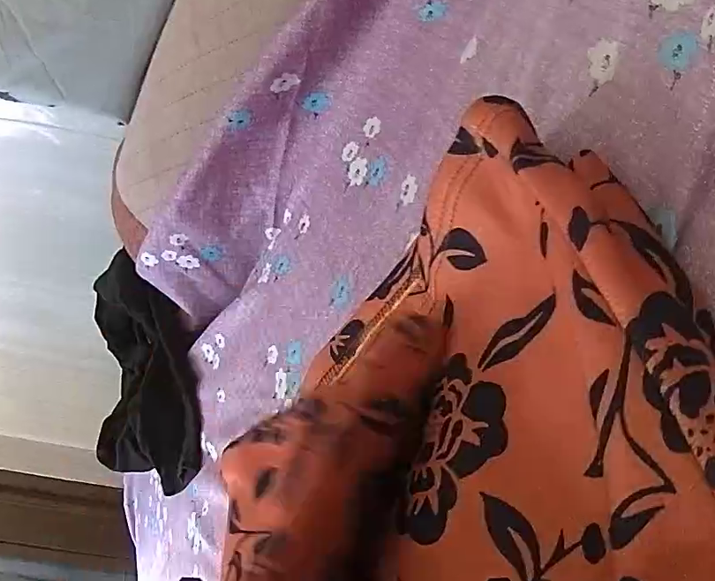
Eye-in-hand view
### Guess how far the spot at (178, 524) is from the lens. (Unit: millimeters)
About 621 millimeters.

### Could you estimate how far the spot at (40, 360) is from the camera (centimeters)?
About 105.3 centimeters.

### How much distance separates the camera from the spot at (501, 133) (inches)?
About 7.9 inches.

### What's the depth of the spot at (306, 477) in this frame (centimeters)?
About 16.9 centimeters.

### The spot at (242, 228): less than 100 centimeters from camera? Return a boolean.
True

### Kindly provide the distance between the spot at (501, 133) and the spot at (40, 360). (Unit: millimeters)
About 1154 millimeters.

